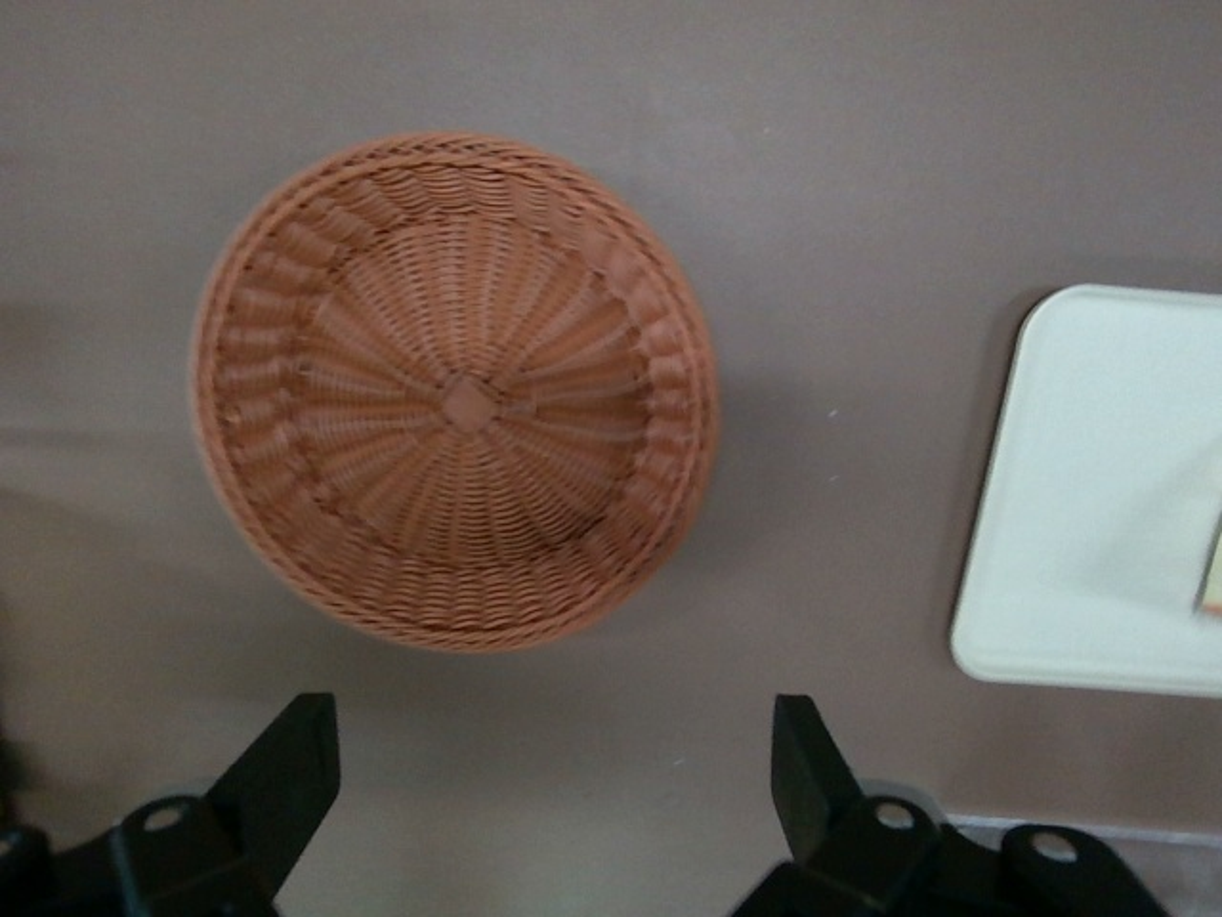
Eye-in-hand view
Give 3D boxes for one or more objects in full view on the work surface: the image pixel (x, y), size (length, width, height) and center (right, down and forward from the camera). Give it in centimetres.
- brown wicker basket: [457, 392], [28.1, 28.0, 5.9], [-8.7, -3.2, 43.8] cm

